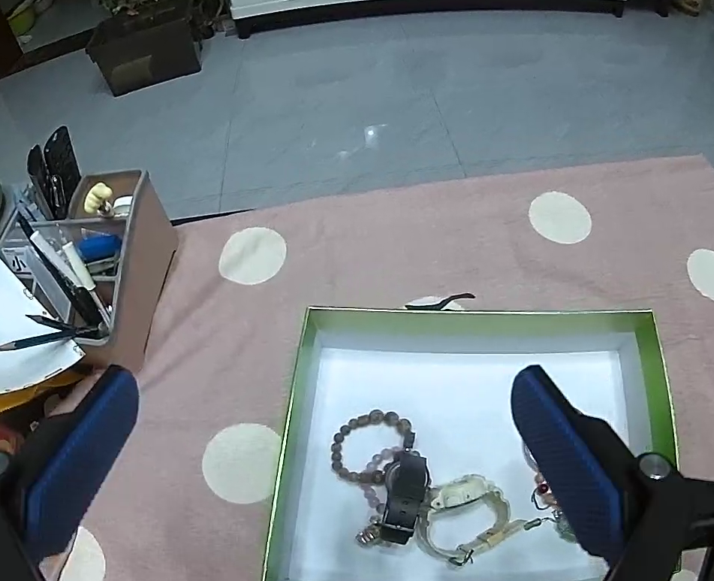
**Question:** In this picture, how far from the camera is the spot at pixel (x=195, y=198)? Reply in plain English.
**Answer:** Roughly 1126 millimeters from the viewpoint.

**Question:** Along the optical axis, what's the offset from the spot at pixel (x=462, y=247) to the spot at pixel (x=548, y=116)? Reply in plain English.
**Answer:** I'd say 774 millimeters.

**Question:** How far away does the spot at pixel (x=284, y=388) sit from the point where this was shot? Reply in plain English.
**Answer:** 384 millimeters or so.

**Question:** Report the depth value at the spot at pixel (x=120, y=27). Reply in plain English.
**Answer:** Looks like 1301 millimeters.

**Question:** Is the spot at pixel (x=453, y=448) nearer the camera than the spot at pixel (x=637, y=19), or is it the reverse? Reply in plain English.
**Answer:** The spot at pixel (x=453, y=448) is closer to the camera.

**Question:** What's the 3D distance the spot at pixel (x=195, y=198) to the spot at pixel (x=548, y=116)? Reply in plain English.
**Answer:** It comes to 1036 millimeters.

